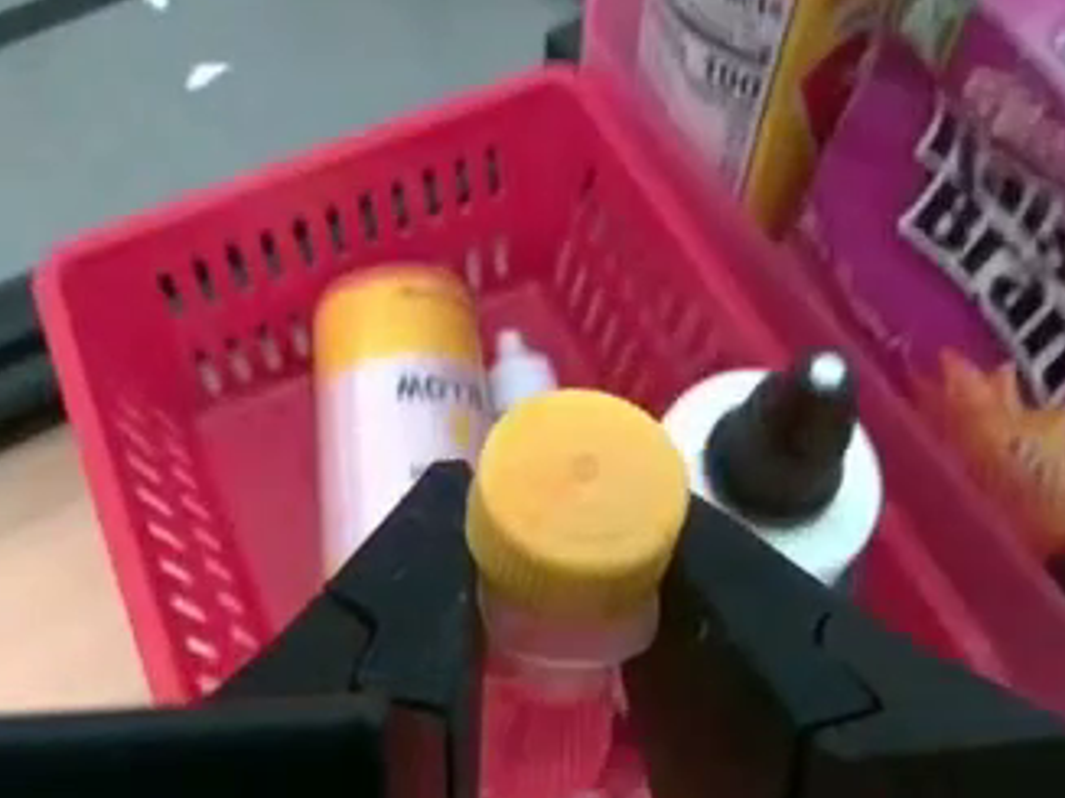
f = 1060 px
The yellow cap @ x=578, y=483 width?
The width across the yellow cap @ x=578, y=483 works out to 1.6 cm.
